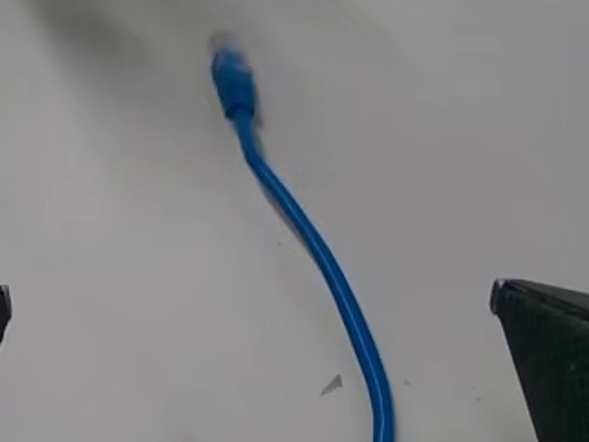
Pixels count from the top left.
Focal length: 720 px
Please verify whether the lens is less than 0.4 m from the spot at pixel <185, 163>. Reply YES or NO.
YES
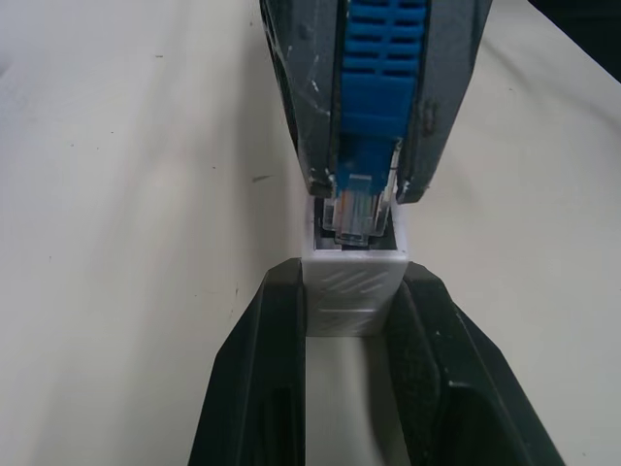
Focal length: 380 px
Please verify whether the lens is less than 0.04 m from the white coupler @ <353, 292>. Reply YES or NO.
NO
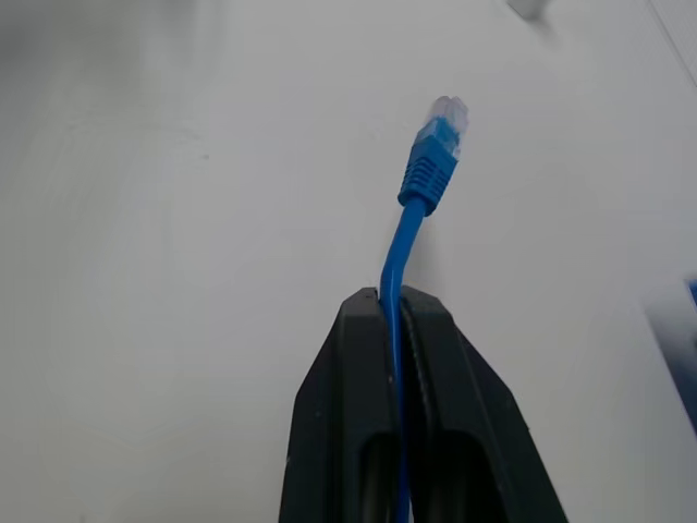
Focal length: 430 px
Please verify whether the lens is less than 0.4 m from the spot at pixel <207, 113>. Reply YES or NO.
YES
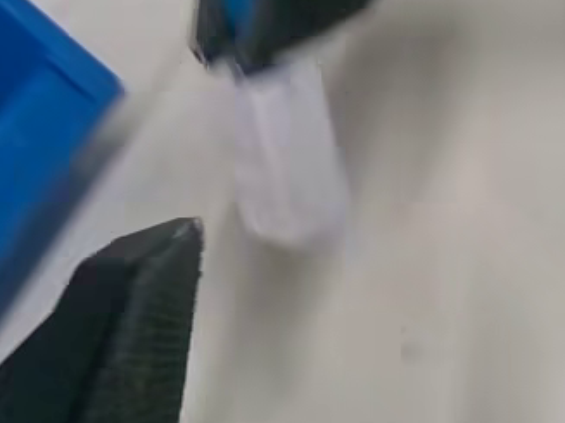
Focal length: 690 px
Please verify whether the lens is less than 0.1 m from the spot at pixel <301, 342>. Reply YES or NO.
NO
